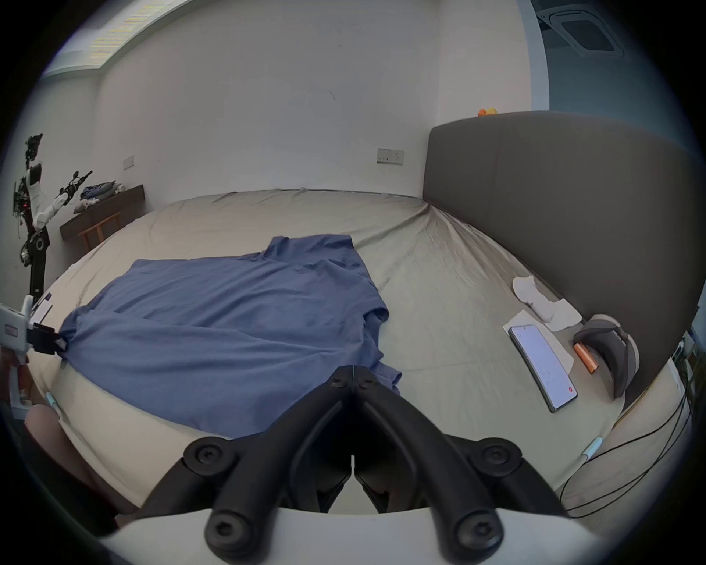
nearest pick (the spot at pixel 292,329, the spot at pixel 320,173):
The spot at pixel 292,329.
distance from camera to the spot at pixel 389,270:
42 centimetres.
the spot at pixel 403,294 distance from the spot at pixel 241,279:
30 centimetres.
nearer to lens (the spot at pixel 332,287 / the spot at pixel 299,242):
The spot at pixel 332,287.
